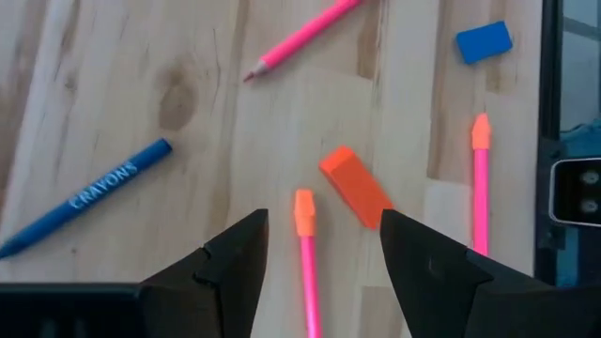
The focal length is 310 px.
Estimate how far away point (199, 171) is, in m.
0.161
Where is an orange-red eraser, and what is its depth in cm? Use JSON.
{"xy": [358, 186], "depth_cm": 17.8}
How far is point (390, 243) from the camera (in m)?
0.096
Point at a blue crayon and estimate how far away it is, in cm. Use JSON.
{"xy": [89, 196], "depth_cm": 14.1}
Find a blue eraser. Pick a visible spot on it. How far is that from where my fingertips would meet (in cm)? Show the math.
Where the fingertips would meet: at (330, 225), depth ~ 11.0 cm
Blue eraser: at (484, 42), depth ~ 21.1 cm
Ahead = object depth - fingertip depth = 21.1 - 11.0 = 10.1 cm
Right of the fingertips ~ 11.7 cm
Down from the fingertips ~ -11.0 cm
Distance = sqrt(ahead**2 + right**2 + down**2) = sqrt(10.1**2 + 11.7**2 + (-11.0)**2) = 19.0 cm
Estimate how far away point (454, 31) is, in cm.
21.3
